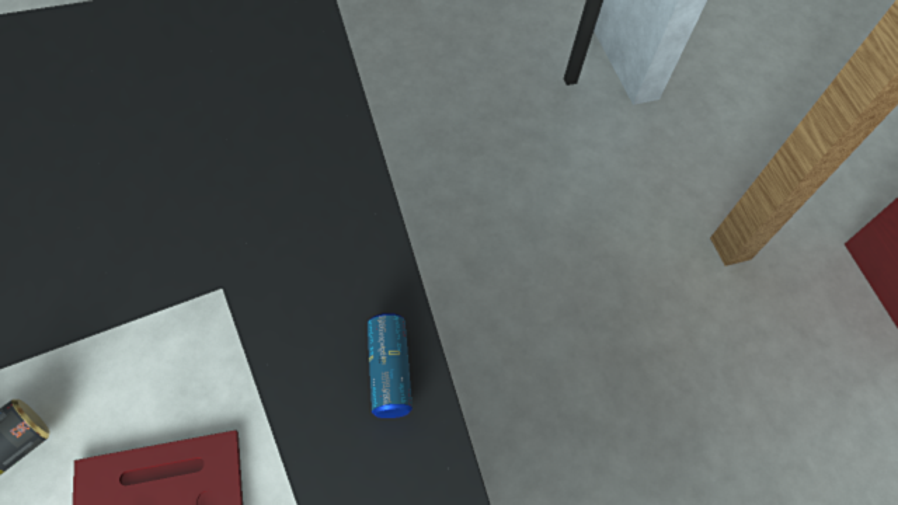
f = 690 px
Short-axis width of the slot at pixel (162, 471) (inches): 0.7
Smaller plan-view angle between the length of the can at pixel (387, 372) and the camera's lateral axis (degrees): 84
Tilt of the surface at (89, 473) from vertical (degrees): 90
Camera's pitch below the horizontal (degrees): 61
